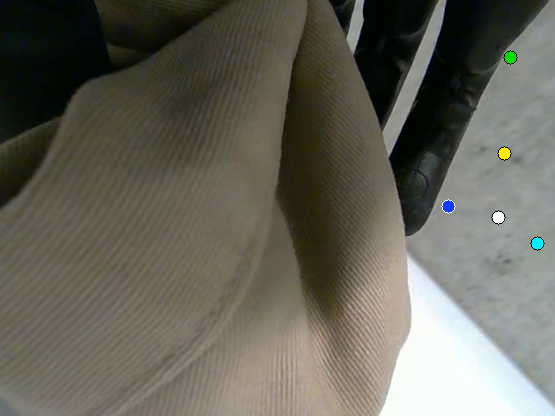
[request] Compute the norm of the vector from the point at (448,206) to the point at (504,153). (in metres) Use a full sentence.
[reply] The direct distance between the point at (448,206) and the point at (504,153) works out to 0.087 m.
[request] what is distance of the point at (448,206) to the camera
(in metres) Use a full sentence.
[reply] In camera coordinates, the point at (448,206) has a depth of 0.582 m.
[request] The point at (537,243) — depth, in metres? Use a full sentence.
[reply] The distance between the lens and the point at (537,243) is 0.538 m.
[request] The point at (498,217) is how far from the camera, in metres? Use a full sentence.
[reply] The photo places the point at (498,217) at a depth of 0.558 m.
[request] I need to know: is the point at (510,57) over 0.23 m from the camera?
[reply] Yes
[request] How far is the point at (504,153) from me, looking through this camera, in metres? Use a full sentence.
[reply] The distance from the camera to the point at (504,153) comes out to 0.558 m.
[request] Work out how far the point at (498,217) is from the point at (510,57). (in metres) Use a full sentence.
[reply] The distance of the point at (498,217) from the point at (510,57) is about 0.188 m.
